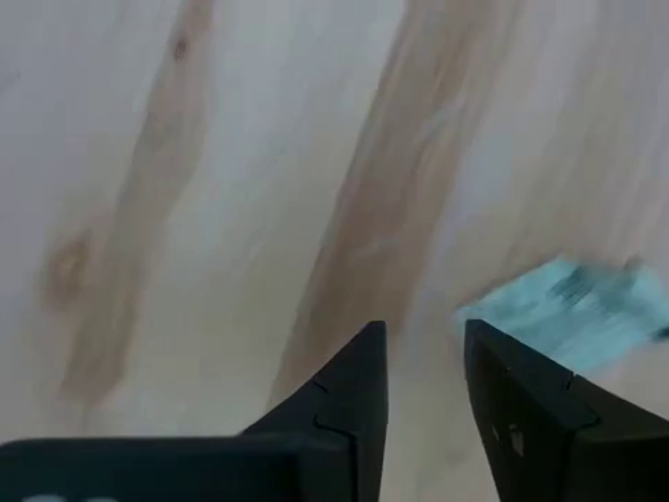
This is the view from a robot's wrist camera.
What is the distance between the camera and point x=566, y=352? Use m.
0.124m
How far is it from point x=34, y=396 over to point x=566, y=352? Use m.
0.142m
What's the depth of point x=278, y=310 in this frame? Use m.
0.119m
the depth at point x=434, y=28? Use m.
0.109m
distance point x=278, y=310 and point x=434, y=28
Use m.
0.081m
